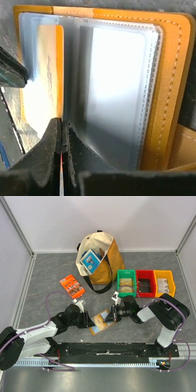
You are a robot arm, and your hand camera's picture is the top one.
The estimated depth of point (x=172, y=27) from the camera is 10 centimeters.
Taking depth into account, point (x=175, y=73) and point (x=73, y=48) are 7 centimeters apart.
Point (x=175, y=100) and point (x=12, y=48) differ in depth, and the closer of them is point (x=175, y=100).
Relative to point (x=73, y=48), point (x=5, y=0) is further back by 10 centimeters.
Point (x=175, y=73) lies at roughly 10 centimeters from the camera.
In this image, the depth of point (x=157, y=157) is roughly 11 centimeters.
